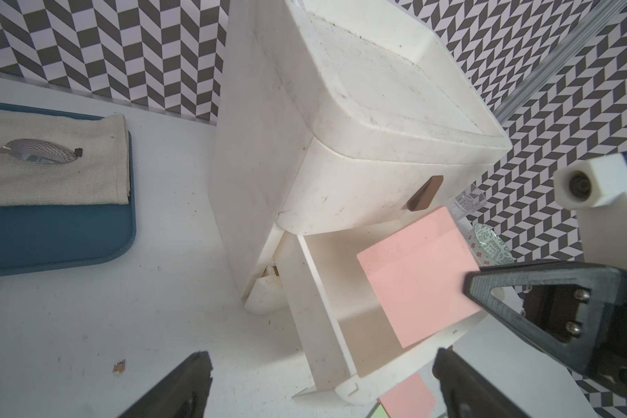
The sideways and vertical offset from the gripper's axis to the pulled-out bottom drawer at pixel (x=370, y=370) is 4.2 cm right and 8.1 cm down.
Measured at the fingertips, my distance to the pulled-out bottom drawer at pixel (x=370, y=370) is 10.3 cm.
